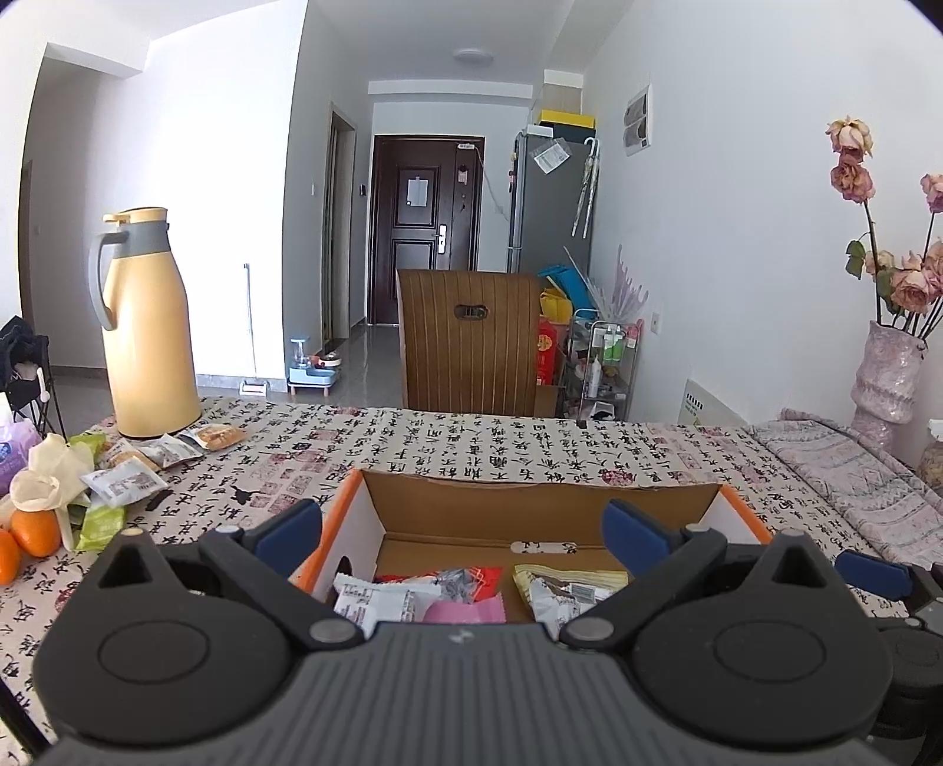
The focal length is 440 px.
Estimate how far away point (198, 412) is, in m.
0.562
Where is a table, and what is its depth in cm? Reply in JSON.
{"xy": [502, 440], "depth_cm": 57.5}
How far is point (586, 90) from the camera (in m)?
2.798
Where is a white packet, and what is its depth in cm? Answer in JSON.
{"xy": [378, 605], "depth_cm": 20.4}
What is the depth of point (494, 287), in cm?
115.9
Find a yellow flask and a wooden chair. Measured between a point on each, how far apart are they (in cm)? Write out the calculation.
Yellow flask: pixel (151, 331), depth: about 46.2 cm
Wooden chair: pixel (470, 343), depth: about 115.1 cm
Difference across the image: about 42.3 cm
Depth difference = 115.1 - 46.2 = 68.9 cm
Straight-line distance = sqrt(difference across the image^2 + depth difference^2) = sqrt(42.3^2 + 68.9^2) = 80.8 cm
